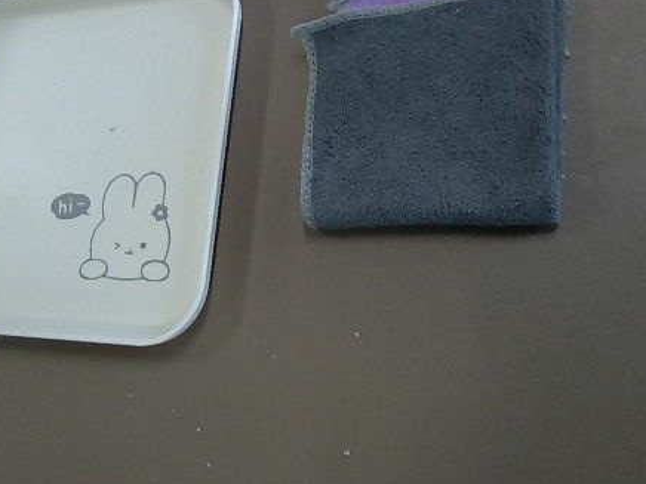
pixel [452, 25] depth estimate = 13.3 inches
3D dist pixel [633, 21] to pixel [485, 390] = 7.2 inches
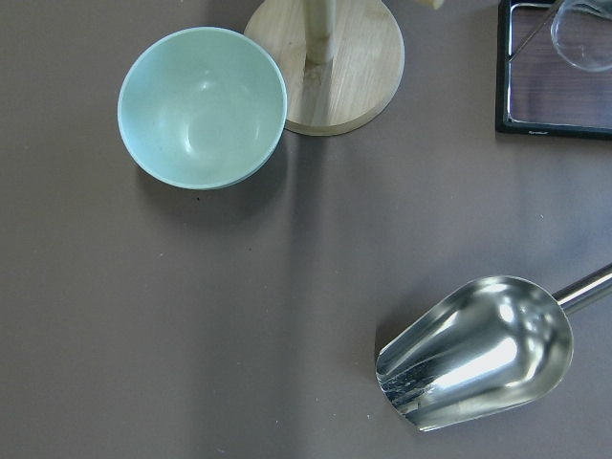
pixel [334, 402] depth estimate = 15.5 inches
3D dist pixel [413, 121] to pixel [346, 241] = 5.4 inches
